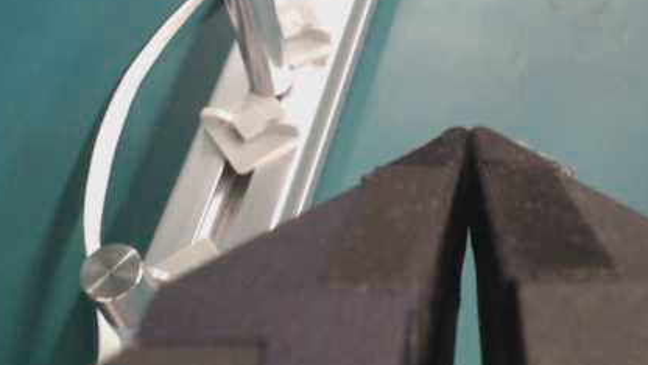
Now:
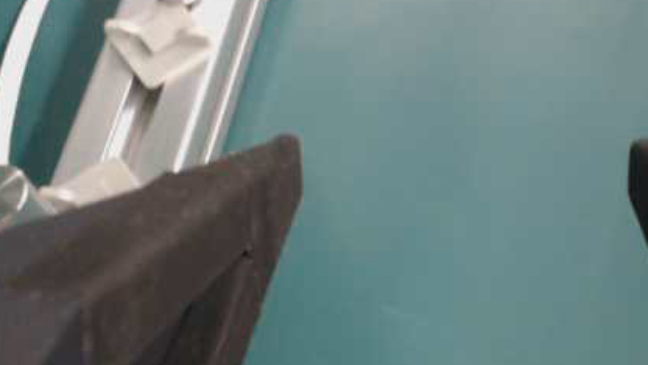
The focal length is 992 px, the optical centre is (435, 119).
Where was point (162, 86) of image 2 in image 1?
[252, 173]
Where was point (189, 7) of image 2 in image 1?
[279, 97]
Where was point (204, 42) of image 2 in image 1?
[293, 132]
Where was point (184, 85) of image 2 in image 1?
[272, 172]
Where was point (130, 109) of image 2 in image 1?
[218, 196]
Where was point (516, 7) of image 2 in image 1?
[585, 107]
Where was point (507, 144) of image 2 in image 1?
hidden
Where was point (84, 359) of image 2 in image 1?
on the gripper
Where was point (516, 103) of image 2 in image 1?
hidden
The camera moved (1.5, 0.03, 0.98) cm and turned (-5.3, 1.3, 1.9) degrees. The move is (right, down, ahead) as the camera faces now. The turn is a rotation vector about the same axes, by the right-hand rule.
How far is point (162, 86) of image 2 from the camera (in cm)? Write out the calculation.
In image 1: (252, 173)
Lens distortion: small
With the camera's turn undone = (252, 173) rotated by (5.3, -1.3, -1.9) degrees = (229, 88)
Shift in x = 229 − 162 = 67 px
Pixels from centre = 229 − 435 = -206 px
Depth = (focal length × move right − pixels from centre × move ahead) ÷ shift = (992 × 1.5 − (-206) × 0.98) ÷ 67 = (1488 − (-201.88)) ÷ 67 = 1689.88 ÷ 67 = 25.2 cm
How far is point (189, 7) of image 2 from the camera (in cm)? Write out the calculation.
In image 1: (279, 97)
Lens distortion: small
With the camera's turn undone = (279, 97) rotated by (5.3, -1.3, -1.9) degrees = (253, 10)
Shift in x = 253 − 189 = 64 px
Pixels from centre = 253 − 435 = -182 px
Depth = (focal length × move right − pixels from centre × move ahead) ÷ shift = (992 × 1.5 − (-182) × 0.98) ÷ 64 = (1488 − (-178.36)) ÷ 64 = 1666.36 ÷ 64 = 26.0 cm
